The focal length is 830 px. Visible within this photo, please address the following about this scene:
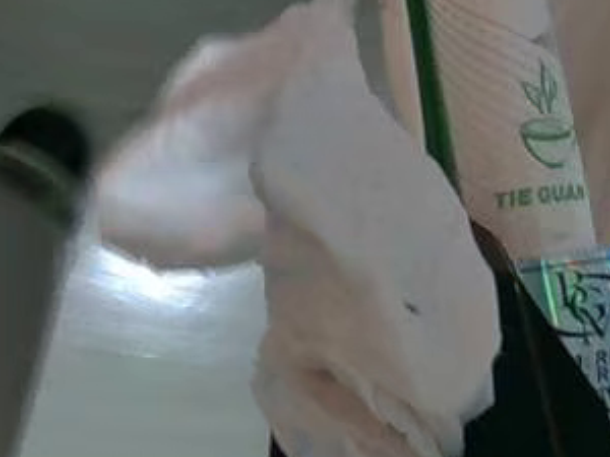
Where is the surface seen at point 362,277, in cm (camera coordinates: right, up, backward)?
(0.5, -0.4, -6.9)

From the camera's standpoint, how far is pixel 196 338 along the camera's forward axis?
663 millimetres

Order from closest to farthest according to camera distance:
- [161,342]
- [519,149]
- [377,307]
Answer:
1. [377,307]
2. [519,149]
3. [161,342]

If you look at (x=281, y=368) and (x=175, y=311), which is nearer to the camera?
(x=281, y=368)

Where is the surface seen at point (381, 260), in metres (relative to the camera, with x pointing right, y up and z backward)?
(0.006, -0.003, -0.070)

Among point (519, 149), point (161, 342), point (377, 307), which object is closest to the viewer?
point (377, 307)

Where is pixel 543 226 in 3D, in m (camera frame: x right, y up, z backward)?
(0.033, 0.000, -0.114)

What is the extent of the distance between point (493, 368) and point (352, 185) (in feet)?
0.065

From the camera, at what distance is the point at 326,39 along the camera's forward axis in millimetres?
84

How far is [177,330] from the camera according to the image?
2.181 feet

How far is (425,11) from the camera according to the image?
0.129 m

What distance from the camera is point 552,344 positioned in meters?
0.077

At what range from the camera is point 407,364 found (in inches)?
2.64

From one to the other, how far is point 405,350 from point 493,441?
11 mm

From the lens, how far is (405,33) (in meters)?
0.127

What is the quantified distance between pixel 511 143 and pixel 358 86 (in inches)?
1.80

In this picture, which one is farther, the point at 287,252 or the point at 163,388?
the point at 163,388

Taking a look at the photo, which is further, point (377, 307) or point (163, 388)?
point (163, 388)

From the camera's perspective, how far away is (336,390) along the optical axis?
70 millimetres

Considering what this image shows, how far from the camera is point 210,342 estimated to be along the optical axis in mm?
665

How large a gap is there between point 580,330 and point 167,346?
57.7 cm
